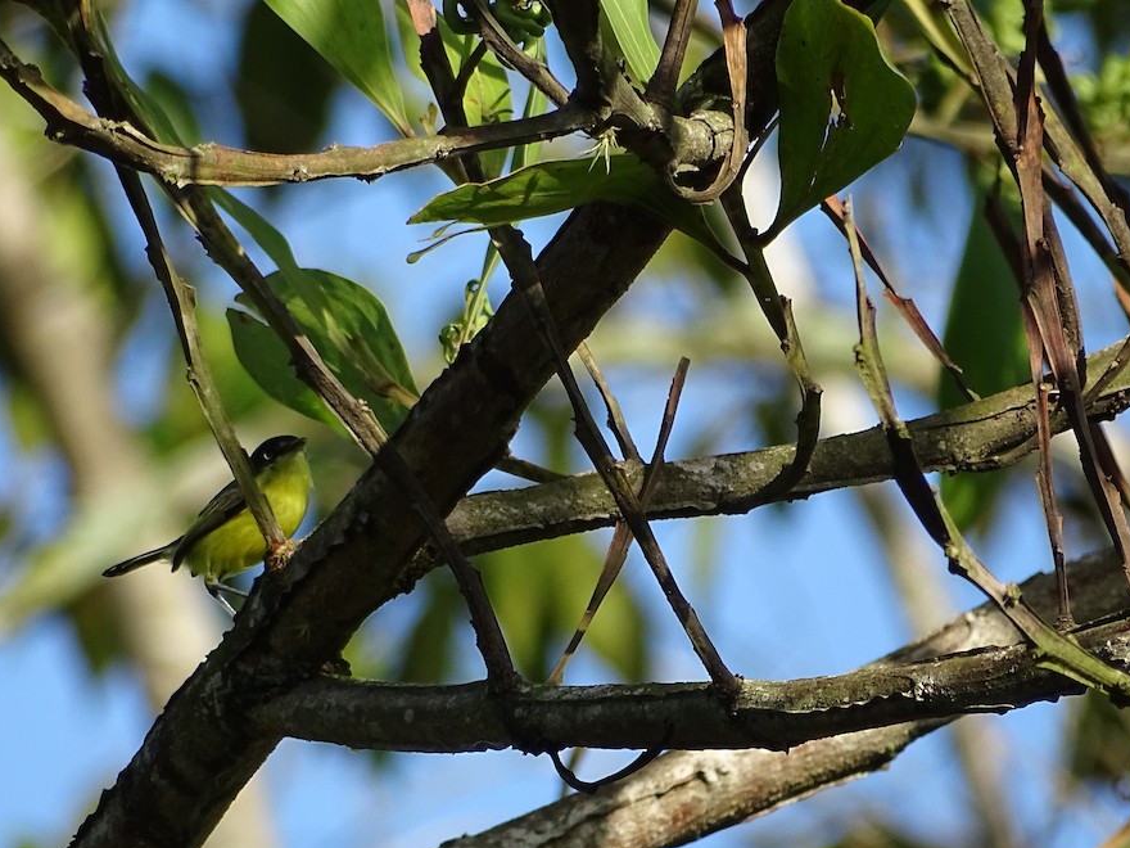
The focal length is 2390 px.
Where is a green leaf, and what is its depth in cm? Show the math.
Position in the image: (568, 195)
Edges: (420, 208), (700, 211)
Apparent size = sqrt((700 - 420)**2 + (211 - 208)**2) = 280 px
True size ~ 10.4 cm
Depth = focal length * true size / apparent size = 2390 * 10.4 / 280 = 88.8 cm
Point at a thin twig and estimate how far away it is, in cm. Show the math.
Position in the image: (605, 460)
Edges: (498, 233), (721, 691)
Apparent size = sqrt((721 - 498)**2 + (691 - 233)**2) = 509 px
True size ~ 19.6 cm
Depth = focal length * true size / apparent size = 2390 * 19.6 / 509 = 92.0 cm
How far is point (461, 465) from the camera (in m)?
0.953
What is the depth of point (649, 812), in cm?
114.7
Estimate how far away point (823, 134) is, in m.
0.903
